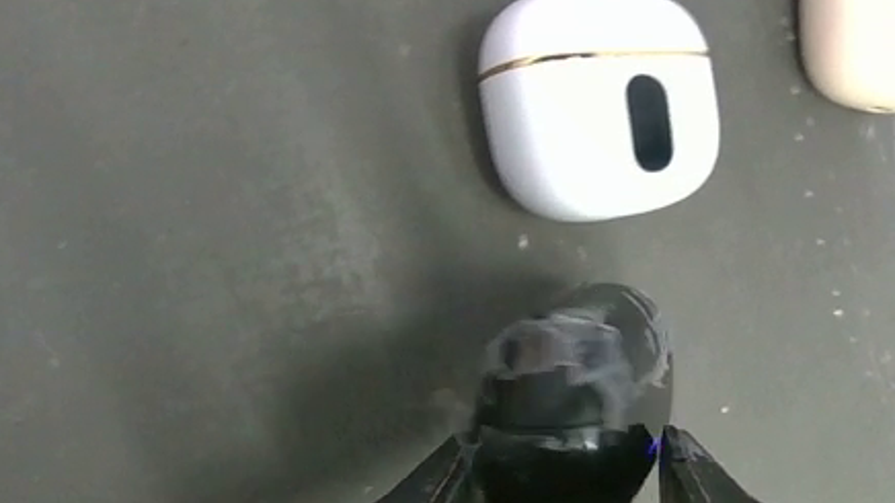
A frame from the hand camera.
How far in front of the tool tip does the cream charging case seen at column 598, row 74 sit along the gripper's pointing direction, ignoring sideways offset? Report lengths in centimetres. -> about 5.4 centimetres
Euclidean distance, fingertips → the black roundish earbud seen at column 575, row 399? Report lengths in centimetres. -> about 2.9 centimetres
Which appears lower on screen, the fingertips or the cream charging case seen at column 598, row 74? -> the fingertips
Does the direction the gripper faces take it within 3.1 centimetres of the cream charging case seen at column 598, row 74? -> nope
